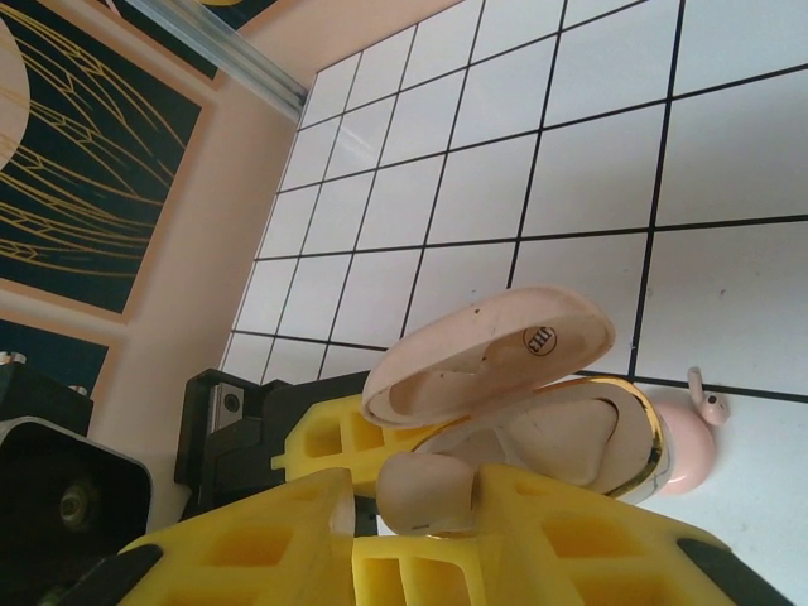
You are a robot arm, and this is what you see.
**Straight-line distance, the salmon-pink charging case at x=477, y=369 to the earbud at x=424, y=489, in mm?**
~25 millimetres.

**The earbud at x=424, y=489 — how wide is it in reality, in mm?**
~18 millimetres.

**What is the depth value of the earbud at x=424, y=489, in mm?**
~90 millimetres.

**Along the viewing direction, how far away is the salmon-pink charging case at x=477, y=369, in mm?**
~100 millimetres.

